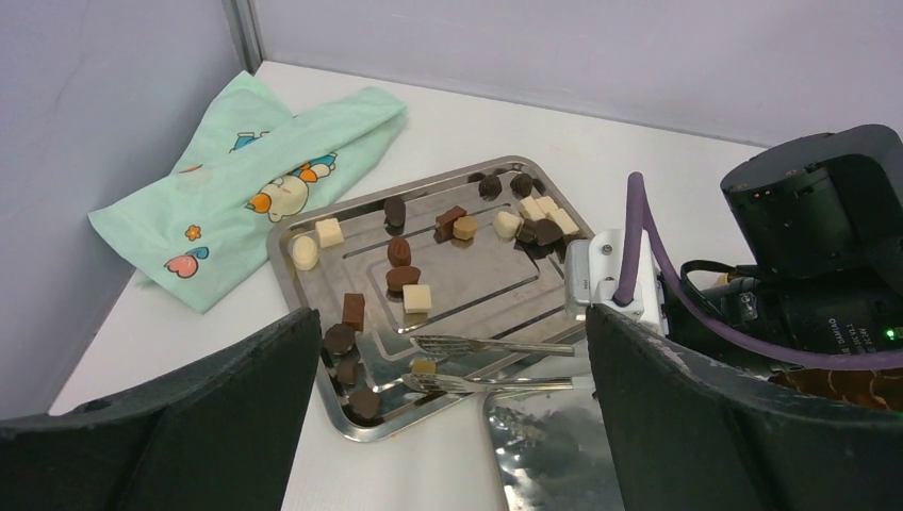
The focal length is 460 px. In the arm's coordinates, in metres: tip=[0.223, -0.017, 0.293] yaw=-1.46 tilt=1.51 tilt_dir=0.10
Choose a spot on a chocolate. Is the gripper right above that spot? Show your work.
Chocolate: pixel (353, 311)
Going straight down, the gripper lands at: (413, 481)
Gap right in the picture ≈ -0.065 m
Gap up in the picture ≈ 0.145 m
Picture right, in the arm's axes = (cos(yaw), sin(yaw)) = (cos(-1.46), sin(-1.46)) = (0.111, -0.994)
Picture up, in the arm's axes = (-sin(yaw), cos(yaw)) = (0.994, 0.111)
Move = gap right · picture right + gap up · picture up = -0.065 · (0.111, -0.994) + 0.145 · (0.994, 0.111) = (0.137, 0.081) m
Target = tip + move = (0.223, -0.017) + (0.137, 0.081) = (0.360, 0.064) m
Length of the move = √(0.137² + 0.081²) = 0.159 m
Lined up (within 0.02 m)? 0.159 ≥ 0.02, so no
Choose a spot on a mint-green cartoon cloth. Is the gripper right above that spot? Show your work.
Mint-green cartoon cloth: pixel (190, 226)
Going straight down, the gripper lands at: (413, 481)
Gap right in the picture ≈ -0.236 m
Gap up in the picture ≈ 0.223 m
Picture right, in the arm's axes = (cos(yaw), sin(yaw)) = (cos(-1.46), sin(-1.46)) = (0.111, -0.994)
Picture up, in the arm's axes = (-sin(yaw), cos(yaw)) = (0.994, 0.111)
Move = gap right · picture right + gap up · picture up = -0.236 · (0.111, -0.994) + 0.223 · (0.994, 0.111) = (0.195, 0.259) m
Target = tip + move = (0.223, -0.017) + (0.195, 0.259) = (0.418, 0.242) m
Length of the move = √(0.195² + 0.259²) = 0.324 m
Lined up (within 0.02 m)? 0.324 ≥ 0.02, so no
